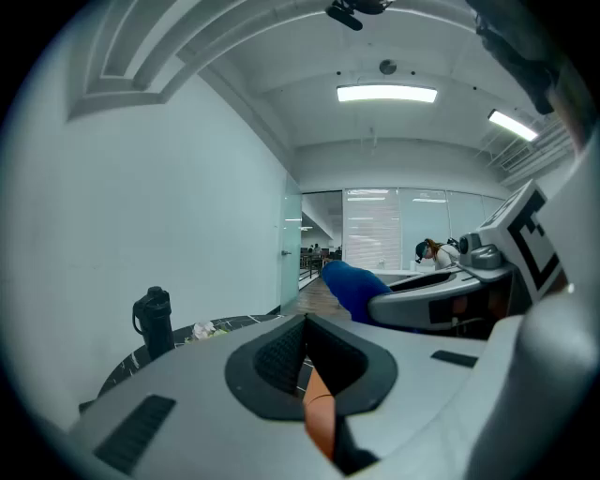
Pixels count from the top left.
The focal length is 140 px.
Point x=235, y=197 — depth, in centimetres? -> Its depth is about 135.9 cm.
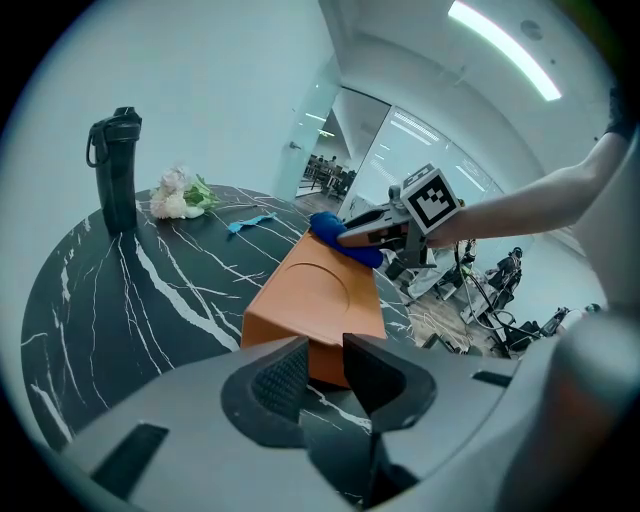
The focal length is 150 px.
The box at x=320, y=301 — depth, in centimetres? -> Its depth is about 15.4 cm.
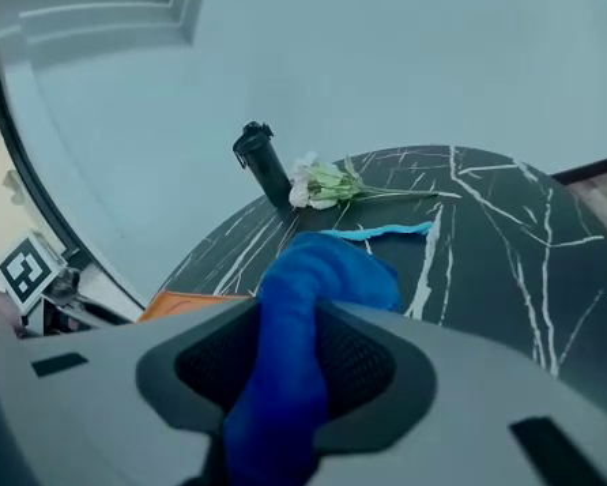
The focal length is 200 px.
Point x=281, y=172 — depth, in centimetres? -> Its depth is about 48.1 cm.
